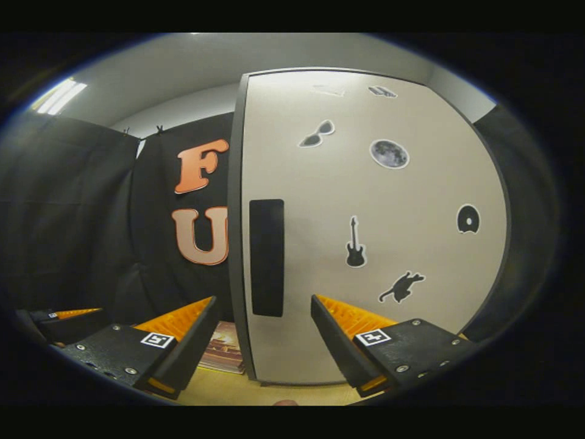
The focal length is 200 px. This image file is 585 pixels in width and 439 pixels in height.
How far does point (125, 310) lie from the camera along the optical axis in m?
0.560

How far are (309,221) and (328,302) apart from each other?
9.7 cm

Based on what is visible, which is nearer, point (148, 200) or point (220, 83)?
point (148, 200)

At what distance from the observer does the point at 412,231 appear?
0.607 feet

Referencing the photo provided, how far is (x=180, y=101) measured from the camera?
138.5cm

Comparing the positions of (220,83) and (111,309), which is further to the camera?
(220,83)

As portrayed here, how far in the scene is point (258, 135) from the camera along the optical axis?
0.234 metres

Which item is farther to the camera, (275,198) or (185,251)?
(185,251)

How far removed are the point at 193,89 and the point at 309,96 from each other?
2058mm

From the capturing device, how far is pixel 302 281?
0.198m

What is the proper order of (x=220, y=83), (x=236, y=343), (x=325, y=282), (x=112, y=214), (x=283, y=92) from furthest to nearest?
(x=220, y=83), (x=112, y=214), (x=236, y=343), (x=283, y=92), (x=325, y=282)

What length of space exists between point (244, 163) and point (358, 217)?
153 millimetres

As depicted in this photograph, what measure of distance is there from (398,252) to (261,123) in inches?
9.86

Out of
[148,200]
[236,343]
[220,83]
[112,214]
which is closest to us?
[236,343]

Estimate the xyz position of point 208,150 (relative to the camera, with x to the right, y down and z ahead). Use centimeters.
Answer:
(-40.3, -39.3, 83.4)

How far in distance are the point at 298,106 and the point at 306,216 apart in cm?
18.0

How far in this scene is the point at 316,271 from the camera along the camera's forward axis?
0.198 metres

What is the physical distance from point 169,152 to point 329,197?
3.497 ft

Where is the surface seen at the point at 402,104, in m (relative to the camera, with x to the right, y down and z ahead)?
(0.175, -0.193, 0.208)

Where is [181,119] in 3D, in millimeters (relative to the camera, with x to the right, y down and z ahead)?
(-945, -1040, 1316)

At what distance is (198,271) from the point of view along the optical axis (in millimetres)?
785

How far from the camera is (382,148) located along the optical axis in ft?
0.665

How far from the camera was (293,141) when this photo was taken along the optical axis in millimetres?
223
